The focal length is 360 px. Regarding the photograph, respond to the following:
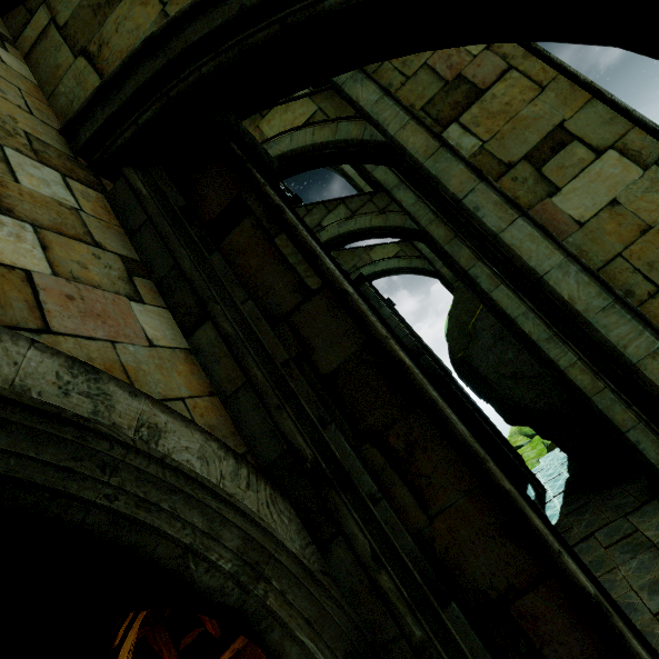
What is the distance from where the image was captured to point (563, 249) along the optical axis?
520 centimetres

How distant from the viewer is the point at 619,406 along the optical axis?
8060 mm

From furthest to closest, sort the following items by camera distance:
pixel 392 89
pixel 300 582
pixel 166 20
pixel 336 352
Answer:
pixel 392 89
pixel 166 20
pixel 336 352
pixel 300 582

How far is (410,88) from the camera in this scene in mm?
6517

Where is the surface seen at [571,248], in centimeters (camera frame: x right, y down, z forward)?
(358, -119, 521)

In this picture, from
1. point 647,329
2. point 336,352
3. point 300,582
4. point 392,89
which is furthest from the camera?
point 392,89

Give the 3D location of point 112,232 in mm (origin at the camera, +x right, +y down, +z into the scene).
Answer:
(-1546, -687, 2575)

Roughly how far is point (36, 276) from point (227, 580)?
5.49 feet

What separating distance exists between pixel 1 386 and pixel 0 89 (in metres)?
2.89

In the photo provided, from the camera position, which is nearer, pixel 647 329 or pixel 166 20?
pixel 166 20

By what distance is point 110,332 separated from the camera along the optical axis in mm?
1868

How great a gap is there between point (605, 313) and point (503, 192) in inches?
91.9

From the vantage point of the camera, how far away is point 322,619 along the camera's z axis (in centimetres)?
166

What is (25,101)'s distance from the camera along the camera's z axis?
2.91 meters

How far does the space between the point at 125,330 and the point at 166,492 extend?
935 mm

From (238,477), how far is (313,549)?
21.7 inches

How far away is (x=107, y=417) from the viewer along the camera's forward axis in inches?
56.1

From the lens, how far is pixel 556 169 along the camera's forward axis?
5424mm

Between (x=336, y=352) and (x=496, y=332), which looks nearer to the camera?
(x=336, y=352)

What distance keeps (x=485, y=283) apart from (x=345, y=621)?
9.23m

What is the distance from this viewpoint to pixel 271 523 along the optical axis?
5.62ft

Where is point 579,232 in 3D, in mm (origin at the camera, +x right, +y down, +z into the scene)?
(3686, -1419, 5197)

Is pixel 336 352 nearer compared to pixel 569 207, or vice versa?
pixel 336 352
